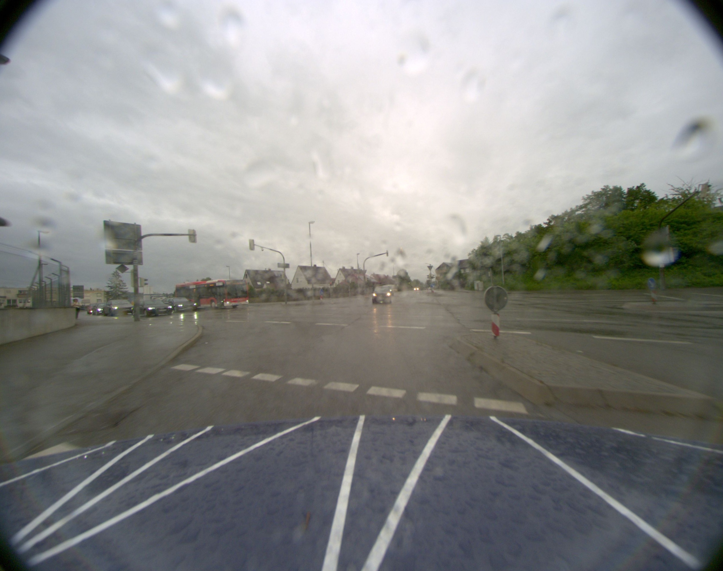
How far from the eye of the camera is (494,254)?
40.7 m

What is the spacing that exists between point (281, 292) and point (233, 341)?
40.0m

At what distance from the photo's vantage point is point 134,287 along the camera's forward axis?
52.0 ft

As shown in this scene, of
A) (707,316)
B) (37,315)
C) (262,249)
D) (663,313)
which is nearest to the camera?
(37,315)

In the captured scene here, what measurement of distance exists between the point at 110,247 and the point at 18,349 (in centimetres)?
1048

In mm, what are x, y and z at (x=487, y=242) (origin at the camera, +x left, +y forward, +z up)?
(-21927, 44727, 8046)

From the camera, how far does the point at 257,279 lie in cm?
7860

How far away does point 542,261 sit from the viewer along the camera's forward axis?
112 ft

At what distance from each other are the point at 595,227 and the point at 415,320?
3312 centimetres

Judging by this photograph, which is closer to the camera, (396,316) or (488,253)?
(396,316)

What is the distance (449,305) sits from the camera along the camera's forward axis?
17708mm

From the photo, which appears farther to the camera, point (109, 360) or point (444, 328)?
point (444, 328)

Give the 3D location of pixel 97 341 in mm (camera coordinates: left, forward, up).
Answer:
(8798, 8426, -1756)

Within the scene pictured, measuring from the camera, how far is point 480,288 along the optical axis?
4030cm

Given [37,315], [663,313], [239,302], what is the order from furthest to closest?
[239,302], [663,313], [37,315]

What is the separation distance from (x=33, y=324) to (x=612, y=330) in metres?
19.3

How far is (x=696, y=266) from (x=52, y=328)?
45.3 metres

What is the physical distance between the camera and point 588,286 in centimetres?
2632

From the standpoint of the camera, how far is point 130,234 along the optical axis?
16.1 metres

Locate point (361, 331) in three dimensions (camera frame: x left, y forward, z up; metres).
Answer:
(0.03, 9.16, -1.55)

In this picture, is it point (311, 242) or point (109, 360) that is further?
point (311, 242)

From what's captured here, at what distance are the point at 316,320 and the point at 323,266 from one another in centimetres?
6375

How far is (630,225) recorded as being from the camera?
2613cm
